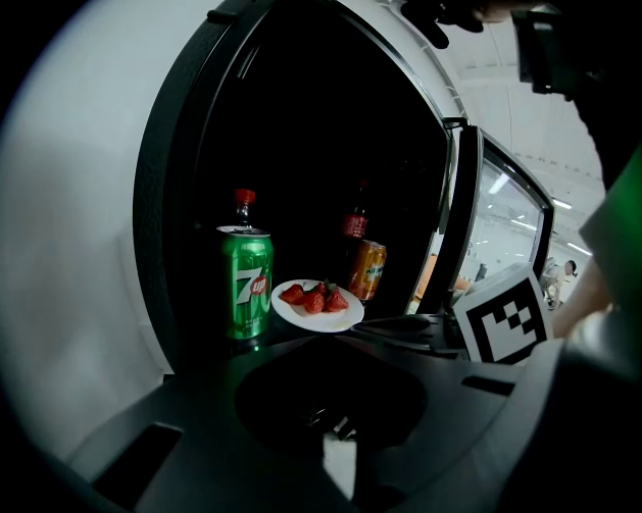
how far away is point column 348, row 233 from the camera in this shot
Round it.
Close to 12in.
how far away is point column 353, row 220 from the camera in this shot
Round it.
Close to 12in.
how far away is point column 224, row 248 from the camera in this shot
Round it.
Close to 5in.
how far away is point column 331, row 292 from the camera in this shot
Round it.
Close to 9in.
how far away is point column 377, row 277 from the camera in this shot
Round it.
Close to 11in.
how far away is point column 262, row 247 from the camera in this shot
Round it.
Close to 5in.
